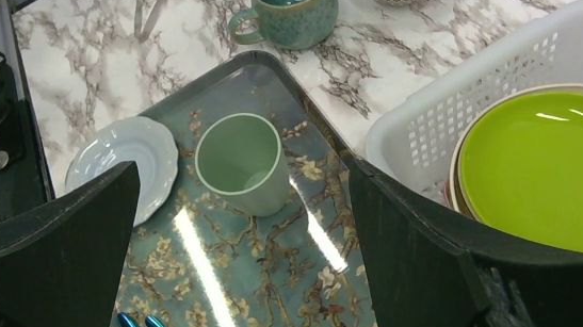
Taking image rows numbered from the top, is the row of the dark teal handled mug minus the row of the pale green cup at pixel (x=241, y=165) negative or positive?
negative
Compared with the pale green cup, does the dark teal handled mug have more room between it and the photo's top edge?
no
